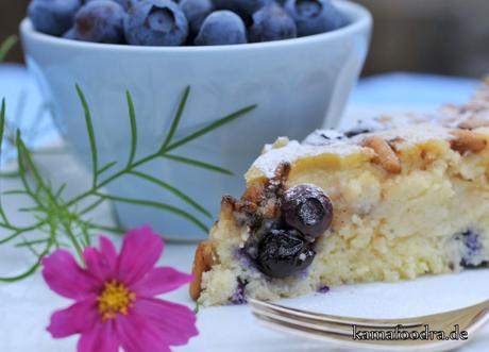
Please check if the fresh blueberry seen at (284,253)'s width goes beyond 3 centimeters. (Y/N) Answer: N
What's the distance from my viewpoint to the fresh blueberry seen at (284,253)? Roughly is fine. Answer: 31 centimeters
